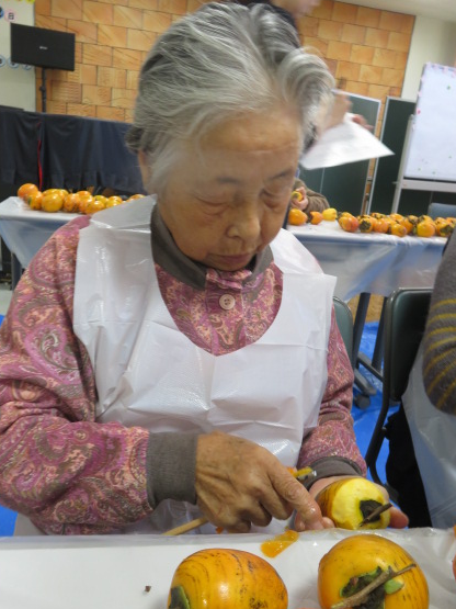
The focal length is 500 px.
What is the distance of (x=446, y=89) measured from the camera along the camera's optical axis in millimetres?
5523

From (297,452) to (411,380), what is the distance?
1.51 feet

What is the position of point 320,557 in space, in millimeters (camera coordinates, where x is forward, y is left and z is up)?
(680, -127, -348)

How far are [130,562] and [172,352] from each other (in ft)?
1.26

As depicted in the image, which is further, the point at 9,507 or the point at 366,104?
the point at 366,104

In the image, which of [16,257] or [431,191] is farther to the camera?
[431,191]

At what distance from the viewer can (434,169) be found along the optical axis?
592 cm

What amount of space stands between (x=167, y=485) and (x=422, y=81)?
18.7ft

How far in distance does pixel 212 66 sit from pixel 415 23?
9.08 meters

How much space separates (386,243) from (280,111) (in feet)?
7.97

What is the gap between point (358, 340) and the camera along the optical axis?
3.51 meters

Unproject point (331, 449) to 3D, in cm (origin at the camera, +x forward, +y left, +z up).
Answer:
(103, -21, -30)

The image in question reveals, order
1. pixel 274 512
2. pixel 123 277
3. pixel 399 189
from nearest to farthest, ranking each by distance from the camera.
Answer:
pixel 274 512 → pixel 123 277 → pixel 399 189

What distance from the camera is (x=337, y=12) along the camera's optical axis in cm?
780

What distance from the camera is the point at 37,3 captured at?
22.4 ft

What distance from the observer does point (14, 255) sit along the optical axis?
114 inches

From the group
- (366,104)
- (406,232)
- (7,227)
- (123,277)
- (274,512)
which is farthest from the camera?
(366,104)

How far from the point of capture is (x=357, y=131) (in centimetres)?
110

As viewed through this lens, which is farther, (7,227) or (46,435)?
(7,227)

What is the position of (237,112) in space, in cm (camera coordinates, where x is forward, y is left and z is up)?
(75, -1, 28)

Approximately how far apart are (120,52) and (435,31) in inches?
203

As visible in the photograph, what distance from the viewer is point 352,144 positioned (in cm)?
106

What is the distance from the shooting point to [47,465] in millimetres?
765
